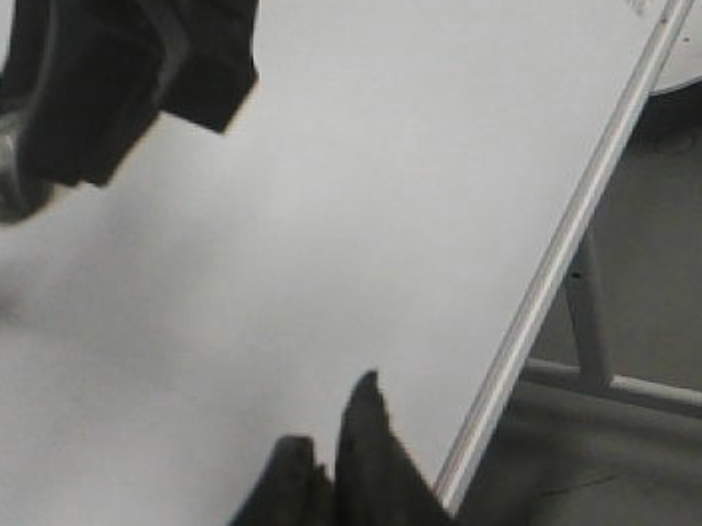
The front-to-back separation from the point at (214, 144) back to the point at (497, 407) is 2.6 in.
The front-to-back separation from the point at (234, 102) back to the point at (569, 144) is 12.9 in.
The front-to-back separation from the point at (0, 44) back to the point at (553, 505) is 33.9 in.
